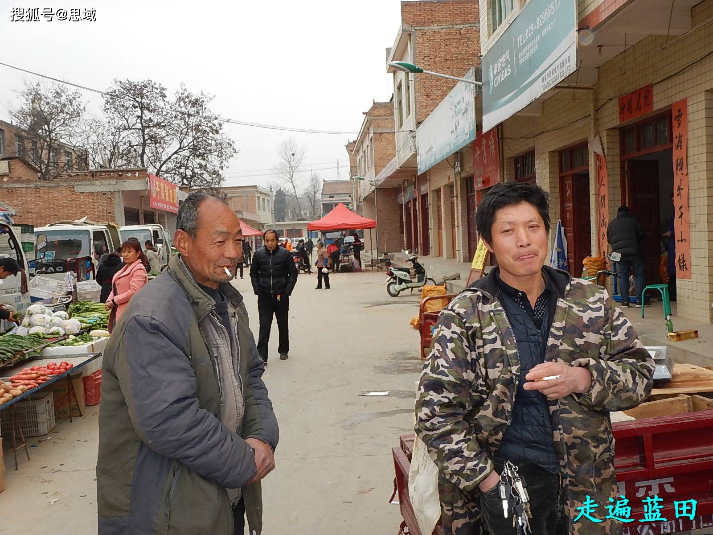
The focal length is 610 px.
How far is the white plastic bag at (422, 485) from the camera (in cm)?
241.6
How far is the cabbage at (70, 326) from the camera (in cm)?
816.4
